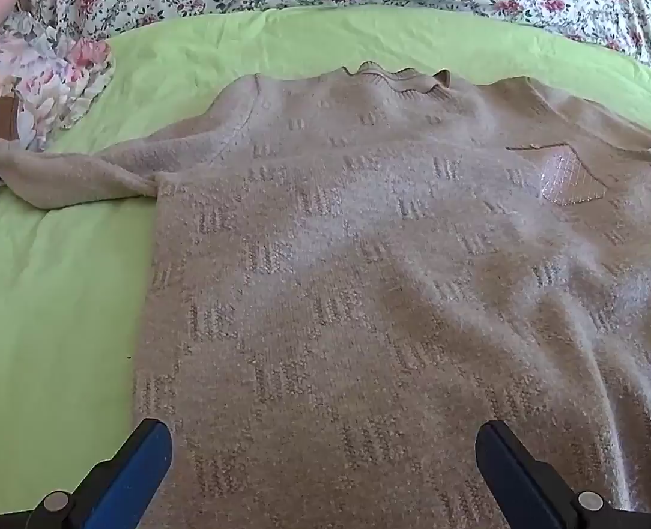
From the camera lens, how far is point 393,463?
5.48 inches

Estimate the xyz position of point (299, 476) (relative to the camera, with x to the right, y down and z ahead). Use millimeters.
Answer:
(-11, 89, 139)

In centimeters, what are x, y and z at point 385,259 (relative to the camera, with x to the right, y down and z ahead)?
(3.6, -0.4, 22.2)

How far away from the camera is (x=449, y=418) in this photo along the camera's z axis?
0.15 m

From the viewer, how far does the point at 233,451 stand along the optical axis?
5.79 inches

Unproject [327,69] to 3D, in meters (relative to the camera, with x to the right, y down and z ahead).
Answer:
(0.002, -0.295, 0.507)

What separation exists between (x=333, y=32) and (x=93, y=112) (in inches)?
15.68

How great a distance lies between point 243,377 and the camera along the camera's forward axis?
0.17 metres

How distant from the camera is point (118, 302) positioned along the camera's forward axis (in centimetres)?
21.6

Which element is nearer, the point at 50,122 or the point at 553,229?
the point at 553,229

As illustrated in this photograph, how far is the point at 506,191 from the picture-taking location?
0.899 ft

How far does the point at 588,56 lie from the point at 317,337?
823mm

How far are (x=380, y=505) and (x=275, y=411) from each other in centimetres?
6.4

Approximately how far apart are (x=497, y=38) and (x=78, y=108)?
2.366ft

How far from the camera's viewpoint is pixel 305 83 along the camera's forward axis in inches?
16.67

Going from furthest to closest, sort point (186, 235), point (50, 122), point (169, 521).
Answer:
point (50, 122), point (186, 235), point (169, 521)

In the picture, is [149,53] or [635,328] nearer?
[635,328]

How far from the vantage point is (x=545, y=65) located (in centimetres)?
52.1

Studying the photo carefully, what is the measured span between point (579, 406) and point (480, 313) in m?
0.07

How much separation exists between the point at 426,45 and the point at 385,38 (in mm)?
67

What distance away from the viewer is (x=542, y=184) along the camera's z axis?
288 millimetres

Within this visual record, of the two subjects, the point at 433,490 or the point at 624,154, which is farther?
the point at 624,154

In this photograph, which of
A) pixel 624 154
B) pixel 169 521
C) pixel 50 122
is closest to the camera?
pixel 169 521
